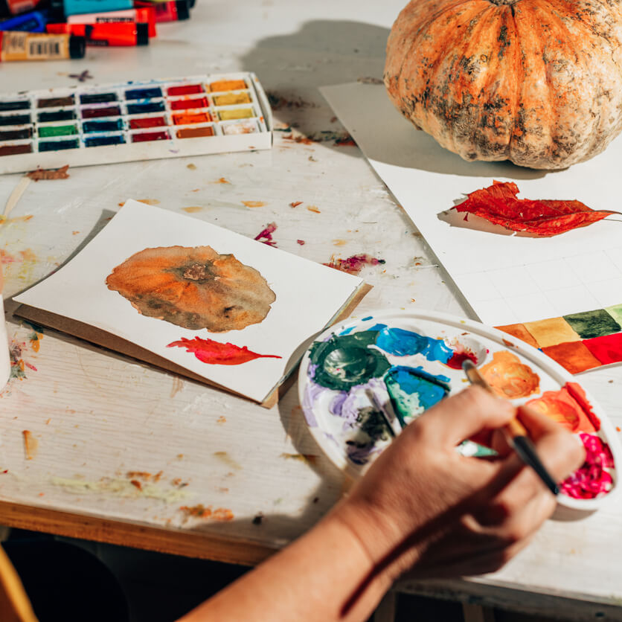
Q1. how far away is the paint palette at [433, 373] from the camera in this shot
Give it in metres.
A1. 0.657 metres.

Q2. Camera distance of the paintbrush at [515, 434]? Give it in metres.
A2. 0.538 metres.

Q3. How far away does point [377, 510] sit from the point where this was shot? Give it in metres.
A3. 0.533 metres.

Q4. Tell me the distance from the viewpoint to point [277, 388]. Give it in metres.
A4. 0.657 metres.

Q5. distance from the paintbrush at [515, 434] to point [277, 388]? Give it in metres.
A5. 0.182 metres.

